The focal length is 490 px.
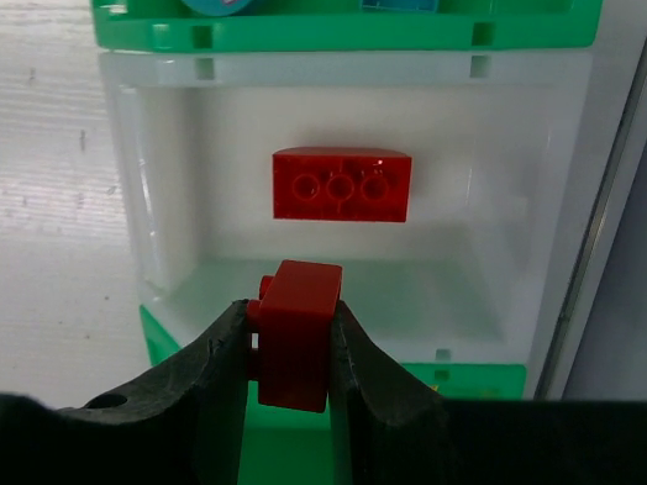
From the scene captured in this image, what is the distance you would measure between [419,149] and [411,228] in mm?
42

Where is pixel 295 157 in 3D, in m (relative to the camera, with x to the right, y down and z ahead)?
(-0.013, -0.039, 0.222)

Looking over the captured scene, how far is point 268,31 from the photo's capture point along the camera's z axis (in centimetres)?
15.4

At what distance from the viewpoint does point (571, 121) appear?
16.2 cm

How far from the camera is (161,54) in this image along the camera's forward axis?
6.19 inches

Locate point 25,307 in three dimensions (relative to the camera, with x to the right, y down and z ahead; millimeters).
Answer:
(-180, 39, 283)

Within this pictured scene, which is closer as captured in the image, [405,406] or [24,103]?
[405,406]

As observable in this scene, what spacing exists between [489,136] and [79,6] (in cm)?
20.1

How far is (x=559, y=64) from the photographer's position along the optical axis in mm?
156

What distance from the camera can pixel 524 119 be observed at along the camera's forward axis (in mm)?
183

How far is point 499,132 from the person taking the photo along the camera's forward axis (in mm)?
210

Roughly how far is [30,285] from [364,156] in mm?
210

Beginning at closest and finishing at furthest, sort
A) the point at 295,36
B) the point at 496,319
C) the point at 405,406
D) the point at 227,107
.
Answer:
the point at 405,406 → the point at 295,36 → the point at 496,319 → the point at 227,107

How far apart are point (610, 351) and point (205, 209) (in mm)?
252

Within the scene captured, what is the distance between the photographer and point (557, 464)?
0.03 m

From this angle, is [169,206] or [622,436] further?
[169,206]

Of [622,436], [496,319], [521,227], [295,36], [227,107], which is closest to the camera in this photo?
[622,436]

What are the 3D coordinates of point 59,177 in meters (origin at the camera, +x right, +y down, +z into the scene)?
(-0.140, -0.035, 0.252)

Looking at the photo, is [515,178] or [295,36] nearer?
[295,36]

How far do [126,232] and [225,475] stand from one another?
0.638 ft

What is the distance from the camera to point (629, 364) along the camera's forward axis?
0.919ft

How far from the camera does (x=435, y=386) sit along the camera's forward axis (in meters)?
0.20
